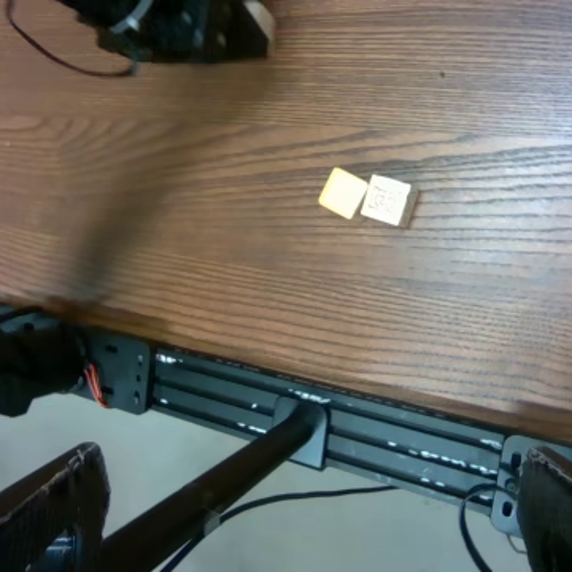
To avoid the pale block near (390, 199), the gripper should sidestep left.
To come in line with the gripper, the yellow block near (343, 189) has to travel across the image to the left.
